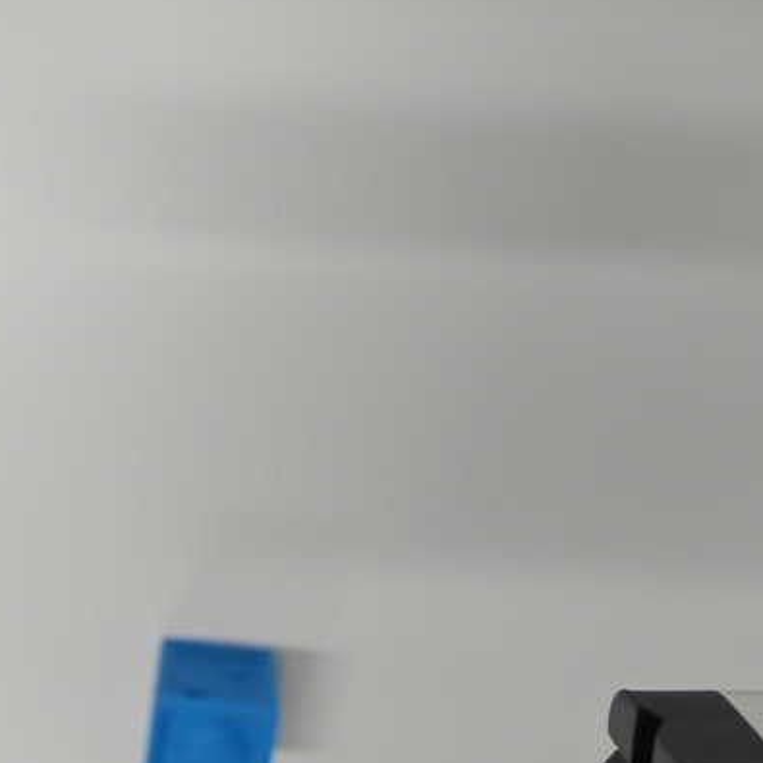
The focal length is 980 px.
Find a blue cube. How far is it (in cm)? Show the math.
Position in the image: (217, 706)
Edge pixels: (153, 721), (274, 735)
Span in the image = sqrt((274 - 153)^2 + (735 - 721)^2) = 122 px
True span: about 5.1 cm
Distance from the camera = focal length * true span / span in the image = 980 * 5.1 / 122 = 41.0 cm
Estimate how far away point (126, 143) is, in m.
0.391
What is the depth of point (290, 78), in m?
0.386
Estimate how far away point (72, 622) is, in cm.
45.3
